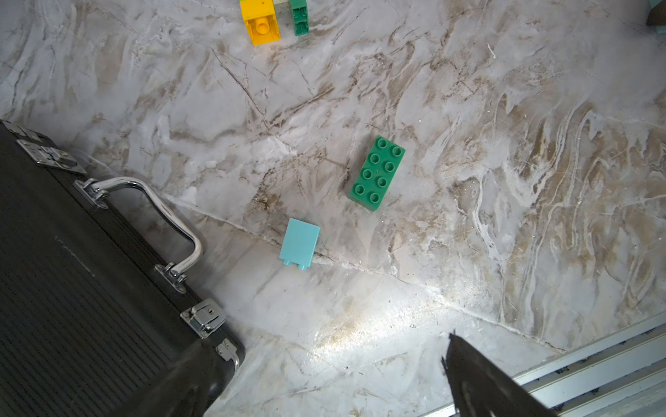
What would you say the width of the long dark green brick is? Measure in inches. 1.3 in.
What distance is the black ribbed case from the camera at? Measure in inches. 6.9 in.
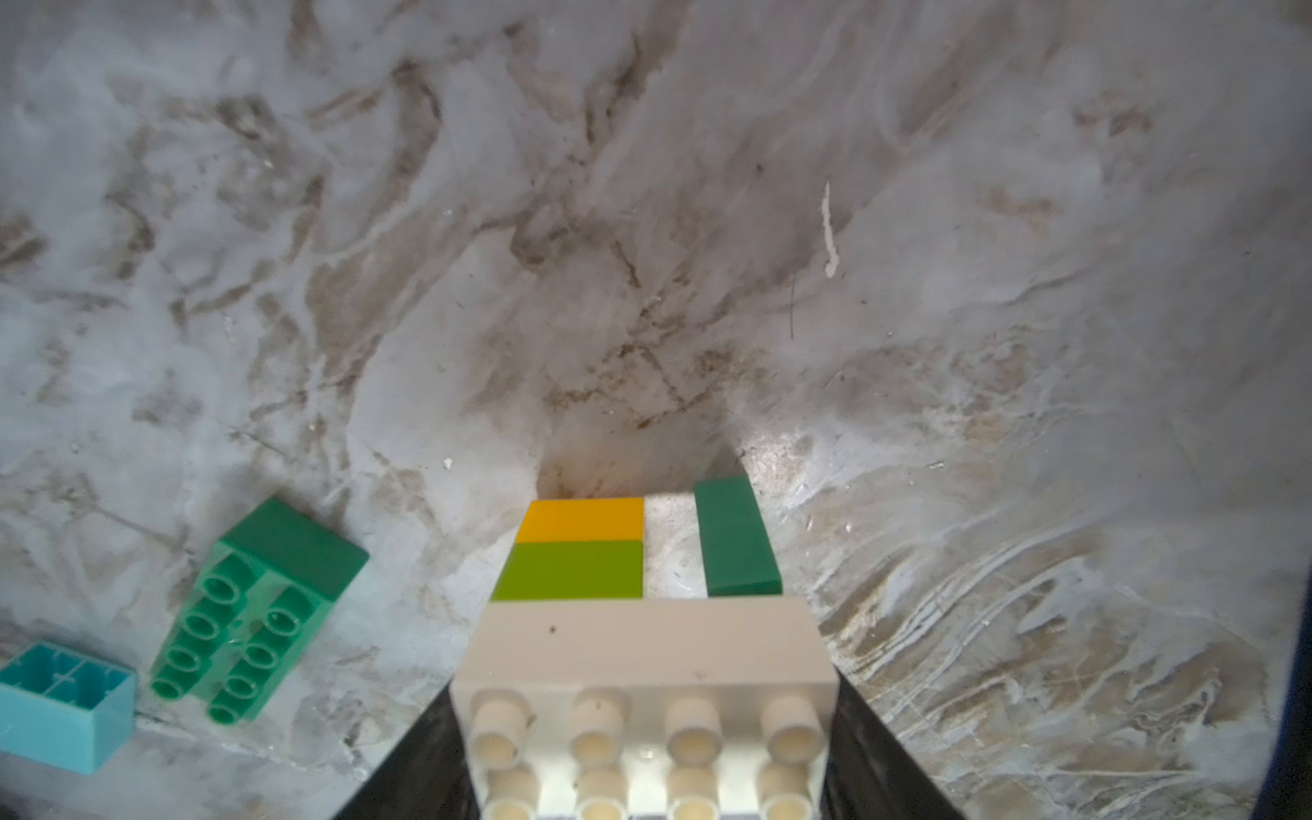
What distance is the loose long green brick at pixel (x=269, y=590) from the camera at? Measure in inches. 4.8 in.
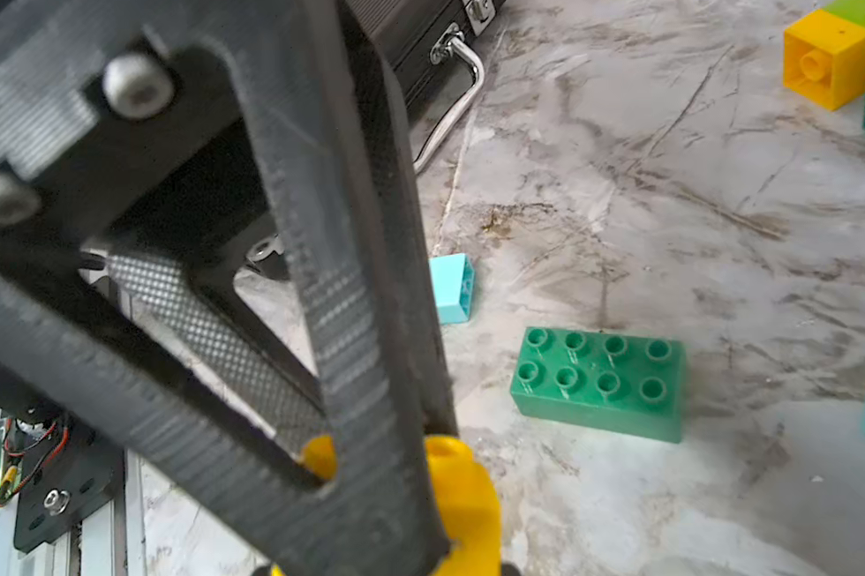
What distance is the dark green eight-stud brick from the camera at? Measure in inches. 9.3 in.
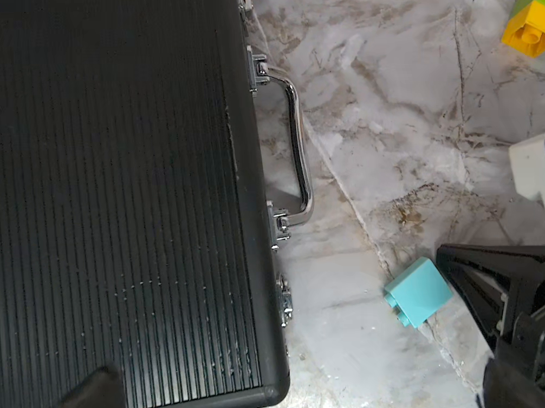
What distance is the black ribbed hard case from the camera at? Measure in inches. 8.3 in.
